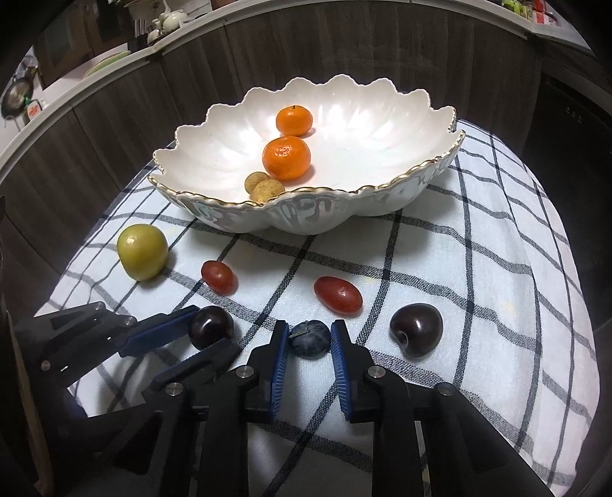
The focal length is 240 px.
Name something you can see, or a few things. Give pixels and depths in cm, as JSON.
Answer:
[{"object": "dark cherry", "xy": [210, 327], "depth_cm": 11.8}, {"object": "blueberry", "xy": [310, 338], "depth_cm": 11.4}, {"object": "white scalloped bowl", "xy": [325, 222], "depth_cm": 12.1}, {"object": "yellow-green fruit", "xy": [142, 251], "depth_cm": 14.6}, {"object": "checked cloth", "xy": [497, 268], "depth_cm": 12.7}]

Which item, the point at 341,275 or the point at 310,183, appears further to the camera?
the point at 310,183

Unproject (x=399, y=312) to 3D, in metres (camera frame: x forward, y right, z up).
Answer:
(0.113, 0.046, -0.025)

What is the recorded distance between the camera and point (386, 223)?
0.169 m

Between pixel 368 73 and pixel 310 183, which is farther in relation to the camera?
pixel 368 73

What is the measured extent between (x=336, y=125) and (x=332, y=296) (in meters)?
0.236

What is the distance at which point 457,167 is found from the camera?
7.79 inches

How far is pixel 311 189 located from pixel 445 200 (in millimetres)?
142

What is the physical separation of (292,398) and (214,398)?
58mm

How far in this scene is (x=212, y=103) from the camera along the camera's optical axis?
2.404ft

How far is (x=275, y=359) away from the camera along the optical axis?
8.7 cm

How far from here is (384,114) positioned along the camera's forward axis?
22.7cm

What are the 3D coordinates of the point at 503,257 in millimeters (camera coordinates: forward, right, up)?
(130, 143, 5)

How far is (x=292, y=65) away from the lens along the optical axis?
1.811 feet

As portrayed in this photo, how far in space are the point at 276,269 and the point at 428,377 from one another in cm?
11.7

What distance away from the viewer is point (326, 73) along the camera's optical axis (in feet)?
1.821

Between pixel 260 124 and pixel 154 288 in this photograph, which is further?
pixel 260 124

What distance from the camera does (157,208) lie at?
231 millimetres
